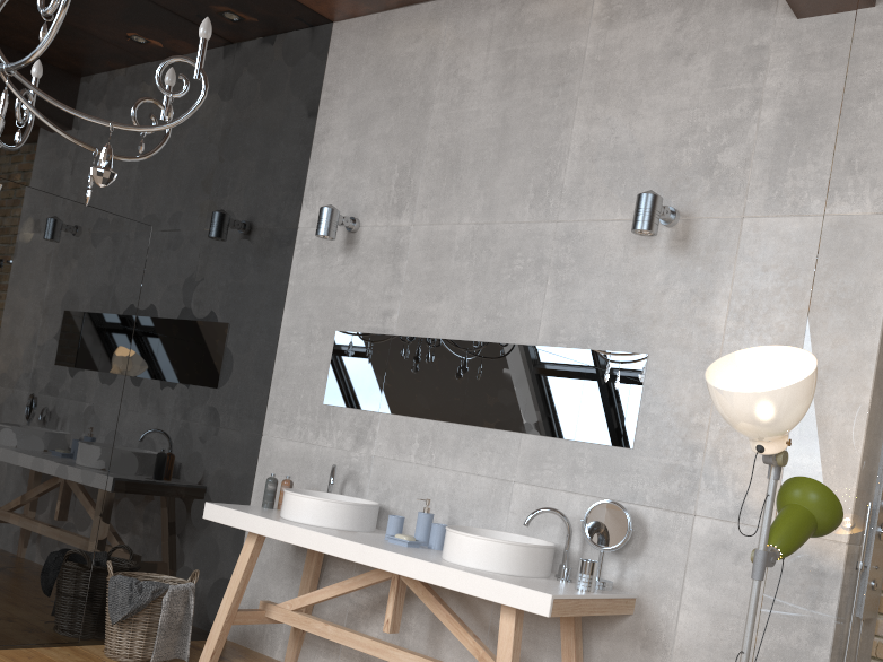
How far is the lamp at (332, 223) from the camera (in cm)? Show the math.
Edge pixels: (316, 225), (360, 225)
Real span ≈ 21.9 cm
Span in pixels = 360 - 316 = 44 px
Focal length ≈ 1000 px
Depth = focal length · real span / span in pixels = 1000 · 21.9 / 44 = 497.7 cm
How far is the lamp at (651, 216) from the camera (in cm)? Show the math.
Edge pixels: (633, 216), (677, 216)
Real span ≈ 17.2 cm
Span in pixels = 677 - 633 = 44 px
Depth = focal length · real span / span in pixels = 1000 · 17.2 / 44 = 390.9 cm
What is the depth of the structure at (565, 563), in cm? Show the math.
Edge pixels: (527, 515), (568, 581)
Real span ≈ 30.6 cm
Span in pixels = √((568 - 527)² + (581 - 515)²) = 78 px
Depth = focal length · real span / span in pixels = 1000 · 30.6 / 78 = 392.3 cm
